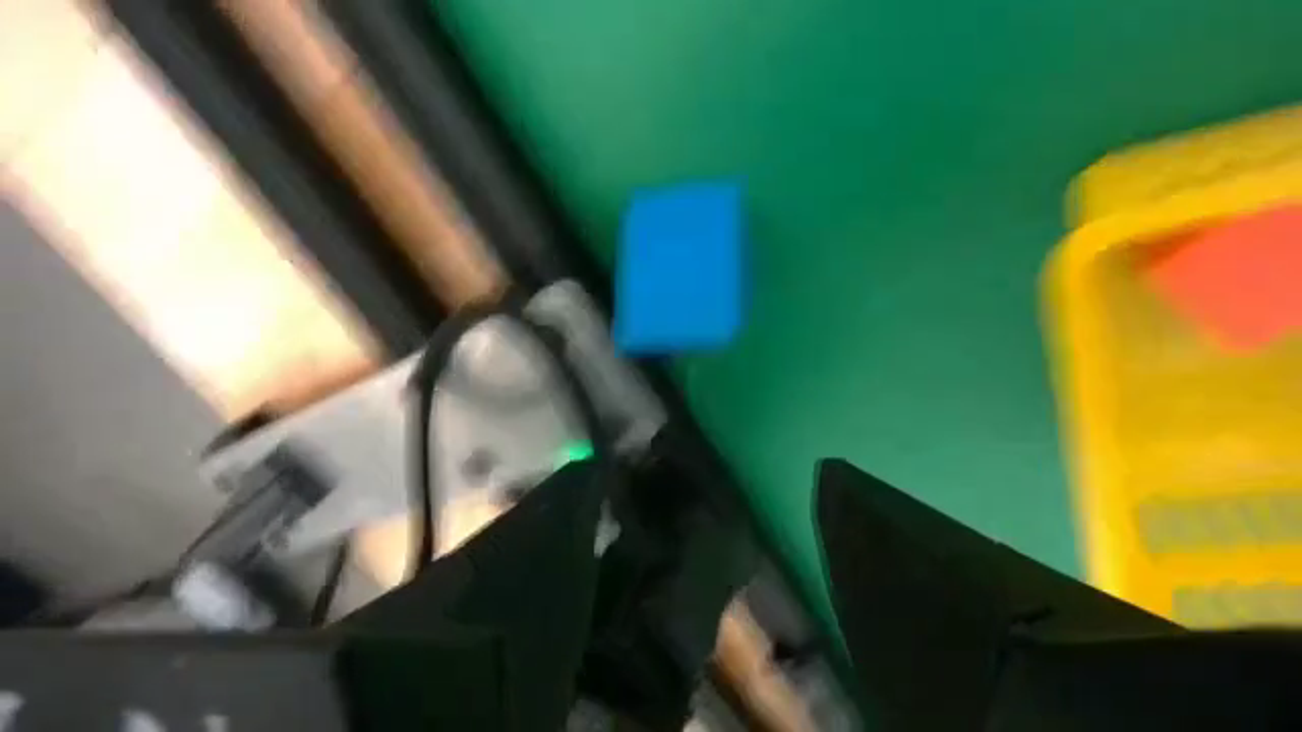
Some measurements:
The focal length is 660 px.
> Determine whether the lone blue block is narrower than 6 cm. Yes or no?
Yes
> For the log: distance between the lone blue block at (678, 265) and the yellow tray at (1193, 387)?
11.2 cm
